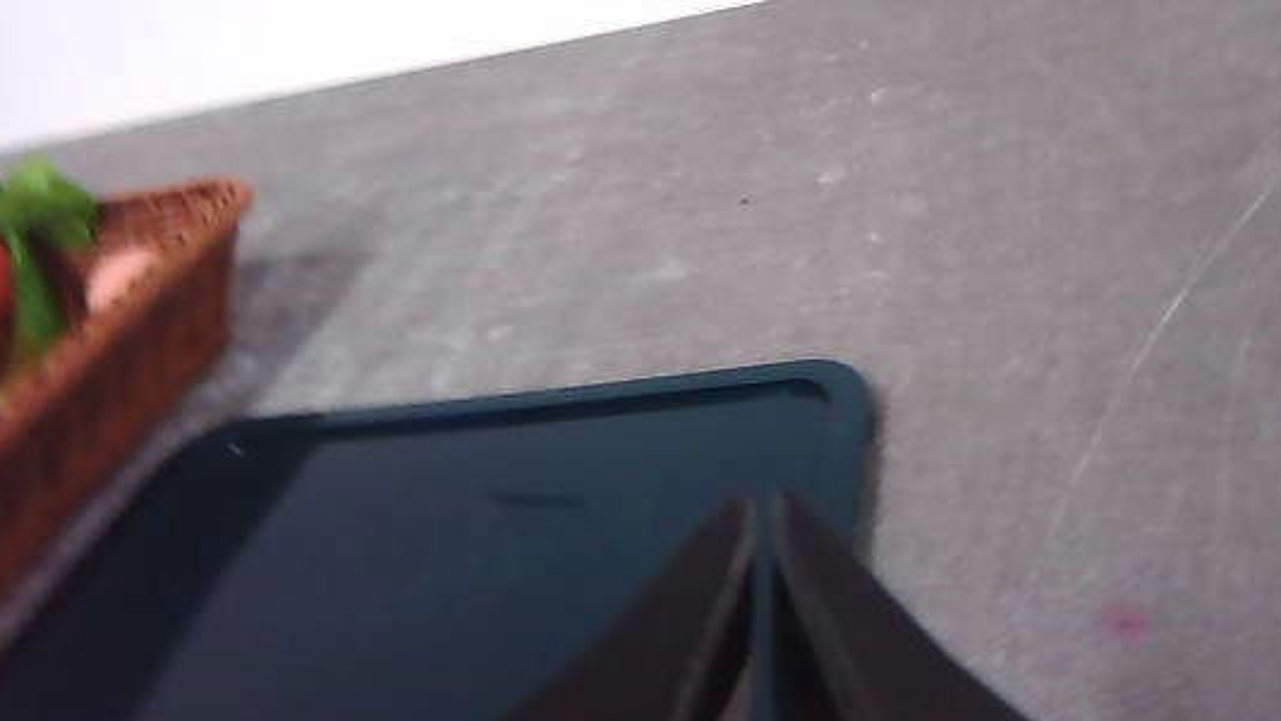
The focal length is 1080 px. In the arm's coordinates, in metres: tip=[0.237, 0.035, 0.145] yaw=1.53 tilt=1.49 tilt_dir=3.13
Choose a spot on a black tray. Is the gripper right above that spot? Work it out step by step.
Black tray: pixel (451, 578)
Spot straight below the gripper: below the picture
Error right in the picture ~ -0.128 m
Error up in the picture ~ 0.145 m
Picture right, in the arm's axes = (cos(yaw), sin(yaw)) = (cos(1.53), sin(1.53)) = (0.041, 0.999)
Picture up, in the arm's axes = (-sin(yaw), cos(yaw)) = (-0.999, 0.041)
Move = error right * picture right + error up * picture up = -0.128 * (0.041, 0.999) + 0.145 * (-0.999, 0.041) = (-0.150, -0.122) m
New position = tip + move = (0.237, 0.035) + (-0.150, -0.122) = (0.087, -0.087) m
Distance to move = sqrt((-0.150)**2 + (-0.122)**2) = 0.193 m
Lined up (within 0.02 m)? 0.193 >= 0.02, so no
